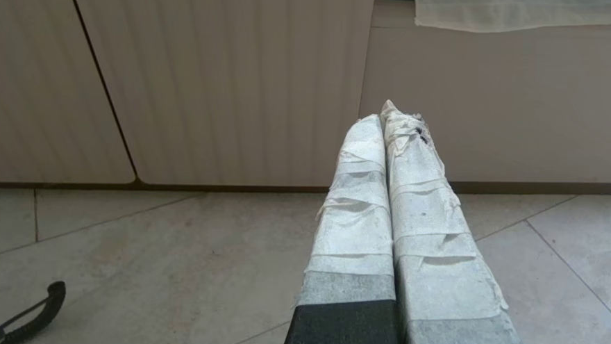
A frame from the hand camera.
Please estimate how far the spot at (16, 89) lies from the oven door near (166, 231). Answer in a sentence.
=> No oven door in view, so I can't say.
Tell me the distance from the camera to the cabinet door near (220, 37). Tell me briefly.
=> Estimated at 672 mm.
